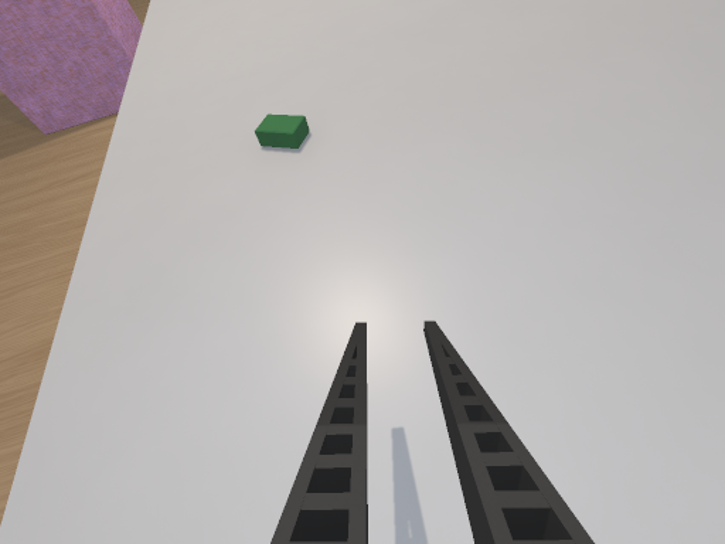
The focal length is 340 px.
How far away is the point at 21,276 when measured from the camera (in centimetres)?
126.0

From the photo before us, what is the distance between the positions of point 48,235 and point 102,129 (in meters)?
0.778

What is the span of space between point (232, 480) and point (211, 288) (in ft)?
0.397

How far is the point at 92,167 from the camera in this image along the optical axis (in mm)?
1625

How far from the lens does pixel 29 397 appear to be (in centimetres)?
96.5

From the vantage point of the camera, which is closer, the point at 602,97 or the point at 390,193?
the point at 390,193

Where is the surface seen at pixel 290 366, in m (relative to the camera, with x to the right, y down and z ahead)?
(-0.040, 0.053, 0.195)

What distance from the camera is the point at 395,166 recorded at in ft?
0.918

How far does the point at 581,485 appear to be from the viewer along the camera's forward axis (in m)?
0.144

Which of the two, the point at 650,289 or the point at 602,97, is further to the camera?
the point at 602,97

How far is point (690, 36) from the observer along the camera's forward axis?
321 mm

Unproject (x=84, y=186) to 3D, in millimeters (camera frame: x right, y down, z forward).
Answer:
(-1247, -384, 1545)

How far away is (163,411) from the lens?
191mm

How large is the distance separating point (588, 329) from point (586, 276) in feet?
0.111

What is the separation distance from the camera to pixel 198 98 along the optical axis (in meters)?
0.406

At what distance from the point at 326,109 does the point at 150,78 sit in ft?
0.949

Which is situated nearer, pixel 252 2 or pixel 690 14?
pixel 690 14
